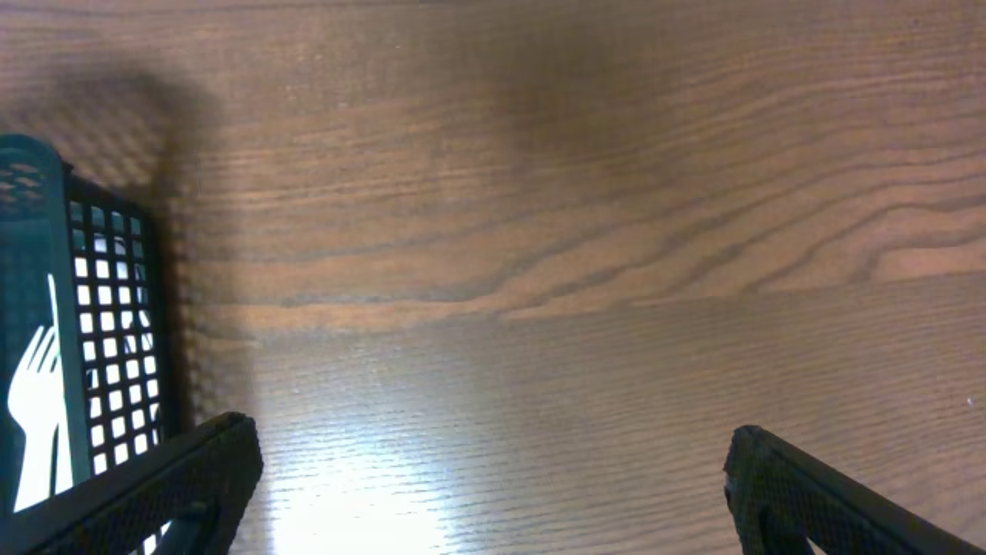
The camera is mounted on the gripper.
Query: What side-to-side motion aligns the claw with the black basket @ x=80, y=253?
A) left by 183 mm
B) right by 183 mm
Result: A
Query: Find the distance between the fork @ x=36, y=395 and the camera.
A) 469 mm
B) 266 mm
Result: B
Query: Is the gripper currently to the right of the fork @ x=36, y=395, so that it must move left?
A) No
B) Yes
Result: B
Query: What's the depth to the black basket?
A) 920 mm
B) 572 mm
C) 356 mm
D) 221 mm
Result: D
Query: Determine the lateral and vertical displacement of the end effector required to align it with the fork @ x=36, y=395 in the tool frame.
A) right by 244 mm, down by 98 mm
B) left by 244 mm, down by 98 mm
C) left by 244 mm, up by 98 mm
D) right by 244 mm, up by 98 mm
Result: B
